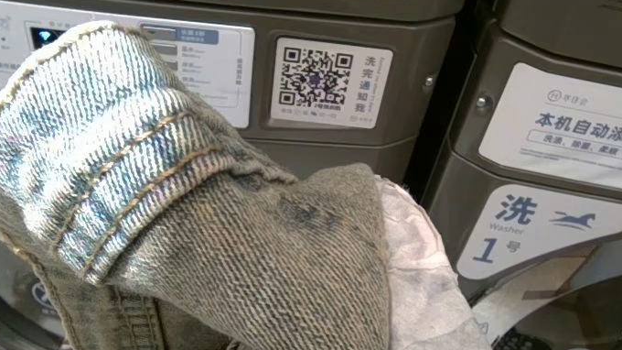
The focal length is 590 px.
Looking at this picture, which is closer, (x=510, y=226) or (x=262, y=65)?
(x=262, y=65)

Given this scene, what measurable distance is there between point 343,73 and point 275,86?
0.061 meters

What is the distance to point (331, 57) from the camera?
52.8 cm

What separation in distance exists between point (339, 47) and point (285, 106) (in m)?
0.078

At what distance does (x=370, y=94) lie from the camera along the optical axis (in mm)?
556

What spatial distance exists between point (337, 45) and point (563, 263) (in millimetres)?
359

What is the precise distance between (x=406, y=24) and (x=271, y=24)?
11.2 centimetres

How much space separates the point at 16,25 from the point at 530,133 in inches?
17.76

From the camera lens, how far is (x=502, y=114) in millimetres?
549

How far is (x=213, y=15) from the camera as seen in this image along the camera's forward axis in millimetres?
492

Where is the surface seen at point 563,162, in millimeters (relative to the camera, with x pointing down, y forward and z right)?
(-11, 566, 237)

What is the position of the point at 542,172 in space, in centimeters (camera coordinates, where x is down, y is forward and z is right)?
(-0.2, 57.7, 22.2)

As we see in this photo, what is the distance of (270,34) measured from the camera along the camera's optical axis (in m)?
0.508

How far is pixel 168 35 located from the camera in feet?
1.645

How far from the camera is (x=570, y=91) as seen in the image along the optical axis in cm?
51.9

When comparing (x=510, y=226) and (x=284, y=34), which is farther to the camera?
(x=510, y=226)

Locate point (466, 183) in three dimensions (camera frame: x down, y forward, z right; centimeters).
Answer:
(0.9, 61.0, 15.8)

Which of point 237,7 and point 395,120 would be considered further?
point 395,120

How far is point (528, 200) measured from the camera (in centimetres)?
60.1

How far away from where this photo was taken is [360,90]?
0.552 metres

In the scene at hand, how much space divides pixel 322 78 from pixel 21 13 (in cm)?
25.2
